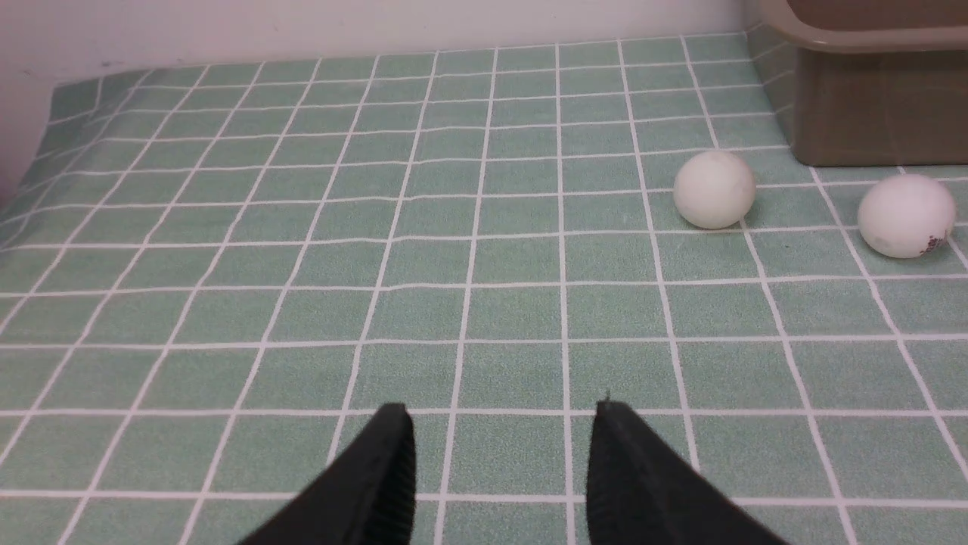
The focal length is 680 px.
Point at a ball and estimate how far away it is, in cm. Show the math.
Pixel: (714, 188)
Opposite edges: (714, 151), (714, 228)
Size in pixels = 228 − 151 = 77 px
Physical size ≈ 4.0 cm
Depth = focal length × physical size ÷ size in pixels = 680 × 4.0 ÷ 77 = 35.3 cm
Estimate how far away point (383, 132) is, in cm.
47.3
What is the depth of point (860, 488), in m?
0.252
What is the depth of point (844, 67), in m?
0.340
